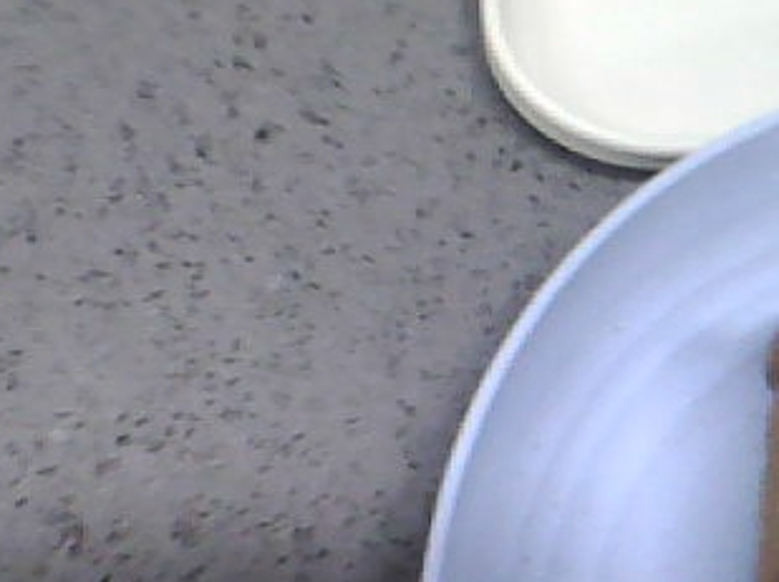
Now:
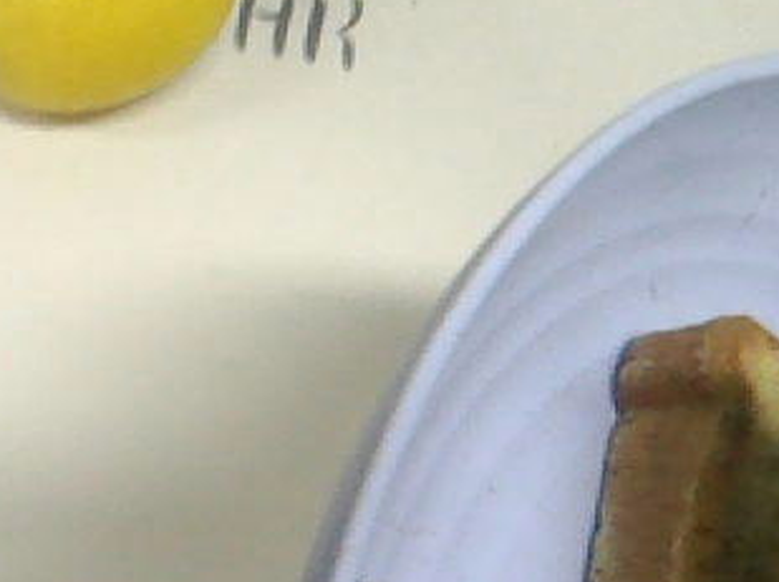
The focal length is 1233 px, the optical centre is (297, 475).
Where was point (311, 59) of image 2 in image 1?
out of view
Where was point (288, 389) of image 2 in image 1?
out of view
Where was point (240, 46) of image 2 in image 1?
out of view
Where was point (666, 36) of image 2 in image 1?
out of view
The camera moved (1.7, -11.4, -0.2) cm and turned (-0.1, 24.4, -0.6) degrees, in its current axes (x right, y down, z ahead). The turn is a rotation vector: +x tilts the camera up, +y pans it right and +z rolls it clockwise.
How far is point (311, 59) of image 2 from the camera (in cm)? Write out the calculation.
In image 1: out of view, so can't triangulate
Depth by eye ≈ 35.2 cm
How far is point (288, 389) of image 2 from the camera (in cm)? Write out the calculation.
In image 1: out of view, so can't triangulate
Depth by eye ≈ 31.0 cm
